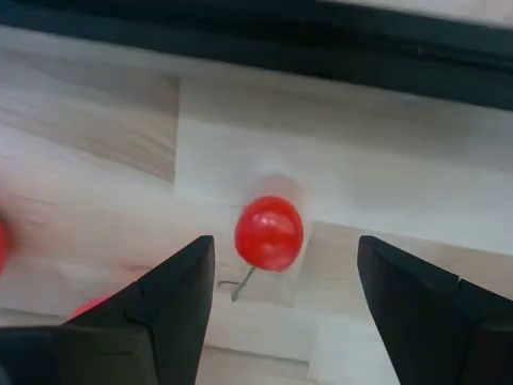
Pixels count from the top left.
Please report the distance between the fingertips and the small red cherry-like ball. I need it in cm.
1.2
